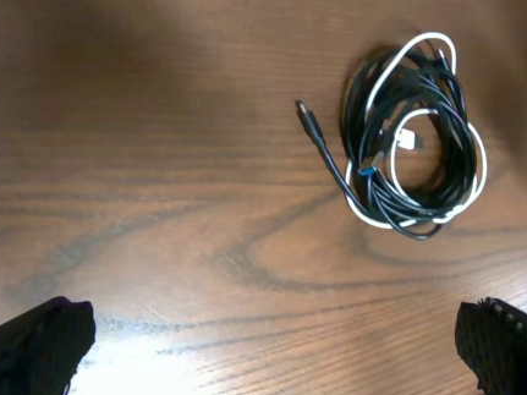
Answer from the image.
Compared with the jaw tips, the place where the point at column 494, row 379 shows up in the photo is lower.
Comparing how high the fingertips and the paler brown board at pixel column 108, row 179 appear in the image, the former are lower.
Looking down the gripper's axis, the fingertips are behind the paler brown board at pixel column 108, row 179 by 13.2 centimeters.
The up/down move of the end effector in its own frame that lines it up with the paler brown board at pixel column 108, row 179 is 2.6 centimeters down.
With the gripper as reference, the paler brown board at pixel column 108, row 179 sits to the left.
